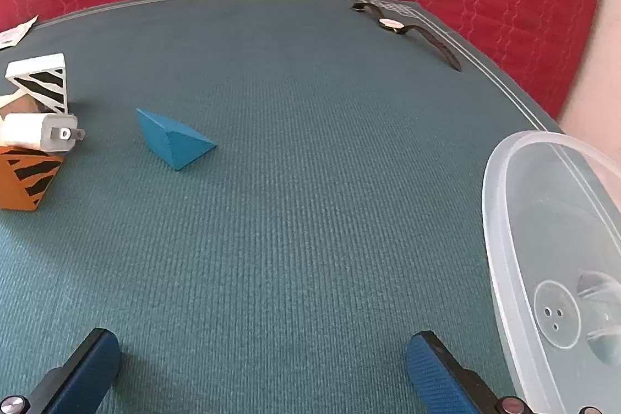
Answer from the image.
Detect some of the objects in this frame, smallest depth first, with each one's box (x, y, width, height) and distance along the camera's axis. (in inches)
white power adapter: [1, 113, 84, 39], 6.1 in
blue triangular block: [137, 109, 79, 61], 6.1 in
wooden block: [6, 53, 62, 60], 6.7 in

